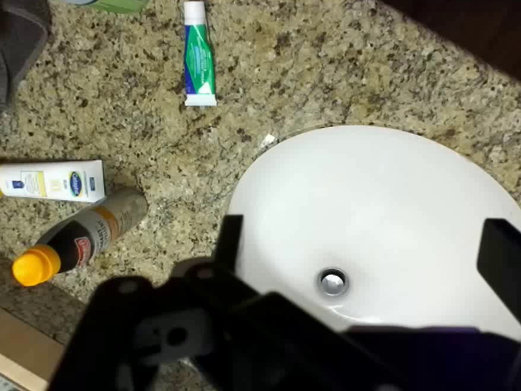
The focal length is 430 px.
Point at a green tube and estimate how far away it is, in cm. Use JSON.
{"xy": [200, 63], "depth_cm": 50.0}
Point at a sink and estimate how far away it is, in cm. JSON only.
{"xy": [379, 201], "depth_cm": 53.5}
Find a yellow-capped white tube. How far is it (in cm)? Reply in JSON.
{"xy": [47, 181], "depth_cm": 56.0}
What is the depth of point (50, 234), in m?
0.435
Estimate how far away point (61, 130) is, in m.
0.576
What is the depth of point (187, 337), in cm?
11.5
